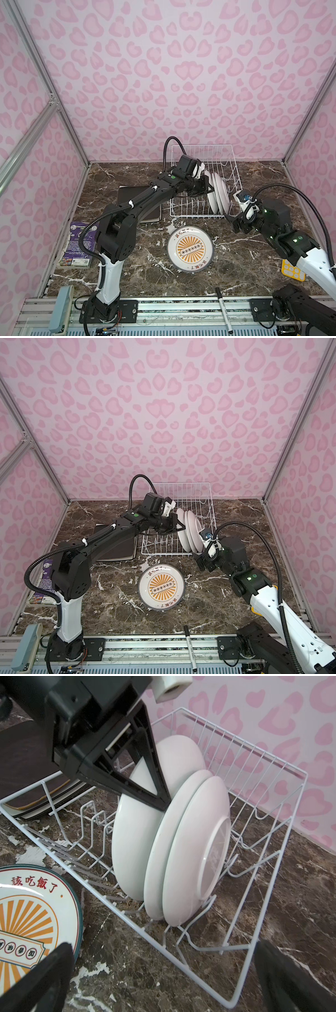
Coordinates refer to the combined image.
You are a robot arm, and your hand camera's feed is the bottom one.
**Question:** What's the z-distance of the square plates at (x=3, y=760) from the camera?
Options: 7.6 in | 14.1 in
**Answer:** 14.1 in

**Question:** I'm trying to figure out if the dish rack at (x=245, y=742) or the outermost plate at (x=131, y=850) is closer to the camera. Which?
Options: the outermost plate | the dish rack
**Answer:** the outermost plate

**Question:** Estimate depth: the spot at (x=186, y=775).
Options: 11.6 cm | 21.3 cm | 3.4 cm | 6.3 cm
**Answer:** 21.3 cm

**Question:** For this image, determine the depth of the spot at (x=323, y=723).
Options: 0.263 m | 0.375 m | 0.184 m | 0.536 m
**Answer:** 0.375 m

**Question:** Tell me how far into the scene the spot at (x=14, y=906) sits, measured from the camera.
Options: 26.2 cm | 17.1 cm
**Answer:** 26.2 cm

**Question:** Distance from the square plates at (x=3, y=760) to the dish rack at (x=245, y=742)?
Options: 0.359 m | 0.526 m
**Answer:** 0.526 m

